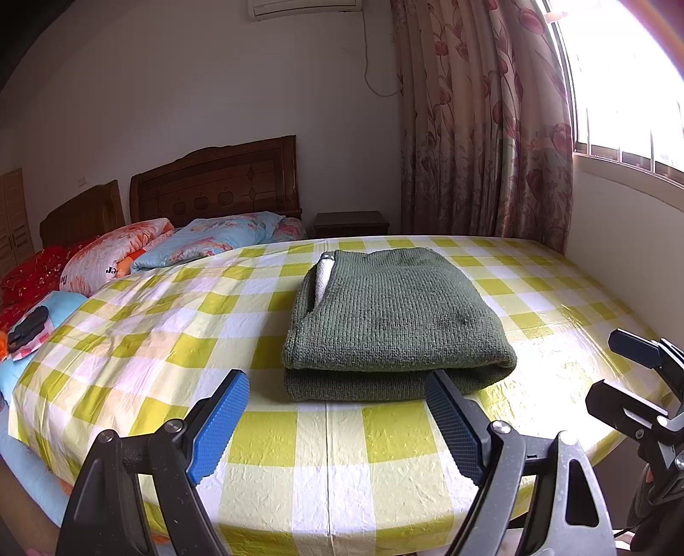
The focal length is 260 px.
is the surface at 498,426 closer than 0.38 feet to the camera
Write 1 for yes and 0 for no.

1

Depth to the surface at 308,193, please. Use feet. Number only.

6.0

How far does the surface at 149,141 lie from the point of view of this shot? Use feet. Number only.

4.9

